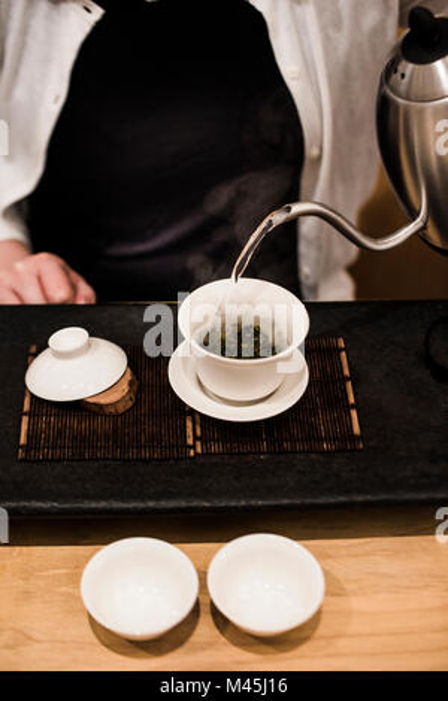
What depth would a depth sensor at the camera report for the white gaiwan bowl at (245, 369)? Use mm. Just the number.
766
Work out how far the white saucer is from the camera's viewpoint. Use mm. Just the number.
794
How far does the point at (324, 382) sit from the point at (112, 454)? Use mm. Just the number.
186
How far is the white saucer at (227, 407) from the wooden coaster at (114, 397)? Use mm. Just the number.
91
